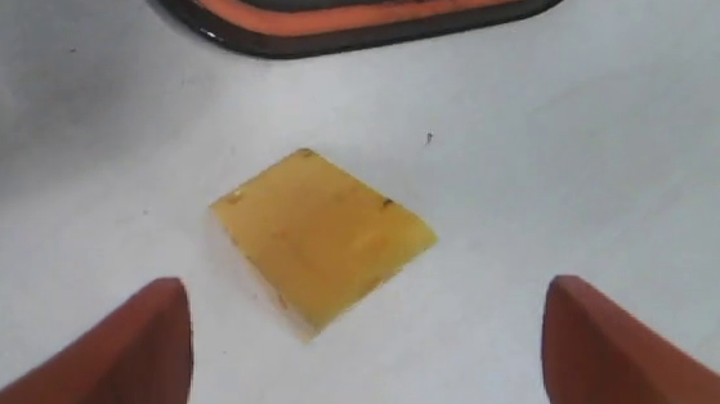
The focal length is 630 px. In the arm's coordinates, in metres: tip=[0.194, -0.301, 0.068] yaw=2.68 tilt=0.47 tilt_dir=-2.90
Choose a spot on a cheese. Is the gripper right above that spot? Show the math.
Cheese: pixel (322, 242)
Spot straight below the gripper: (356, 316)
Gap right in the image ~ -0.001 m
Gap up in the image ~ 0.012 m
Image right, in the arm's axes = (cos(yaw), sin(yaw)) = (cos(2.68), sin(2.68)) = (-0.895, 0.445)
Image up, in the arm's axes = (-sin(yaw), cos(yaw)) = (-0.445, -0.895)
Move = gap right * image right + gap up * image up = -0.001 * (-0.895, 0.445) + 0.012 * (-0.445, -0.895) = (-0.004, -0.011) m
New position = tip + move = (0.194, -0.301) + (-0.004, -0.011) = (0.190, -0.312) m
Length of the move = sqrt((-0.004)**2 + (-0.011)**2) = 0.012 m
Lined up (within 0.02 m)? 0.012 < 0.02, so yes
